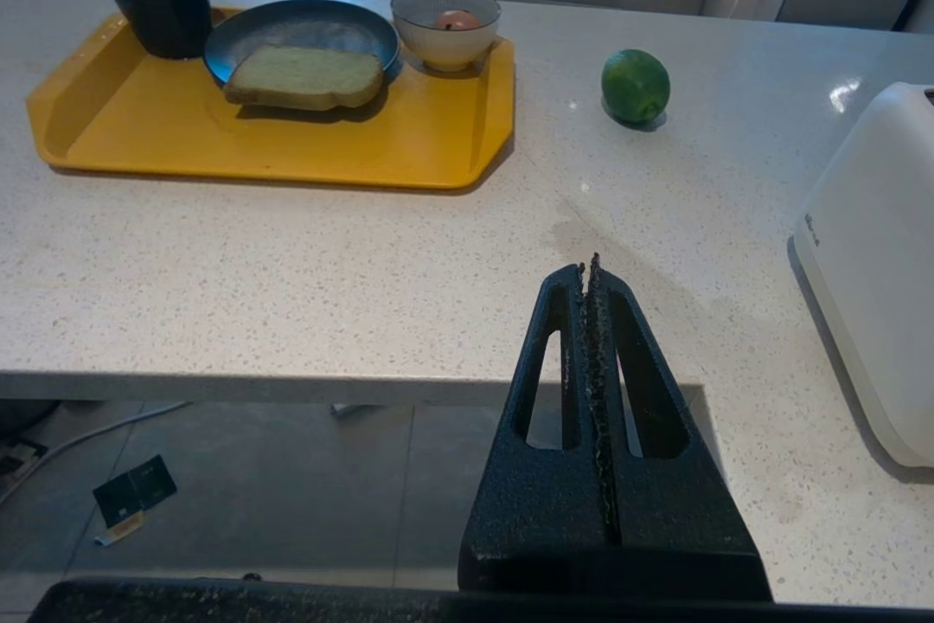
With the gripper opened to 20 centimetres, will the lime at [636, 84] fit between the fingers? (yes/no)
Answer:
yes
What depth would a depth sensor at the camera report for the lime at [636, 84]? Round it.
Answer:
55 centimetres
